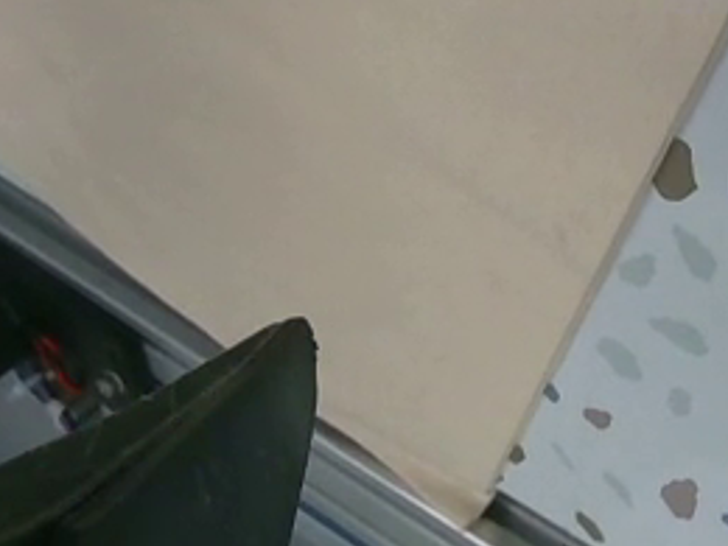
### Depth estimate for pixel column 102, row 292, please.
52.2 centimetres

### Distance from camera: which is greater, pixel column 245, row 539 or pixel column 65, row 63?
pixel column 65, row 63

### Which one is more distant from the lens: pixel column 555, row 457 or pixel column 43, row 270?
pixel column 43, row 270

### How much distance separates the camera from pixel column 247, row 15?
32.0 centimetres

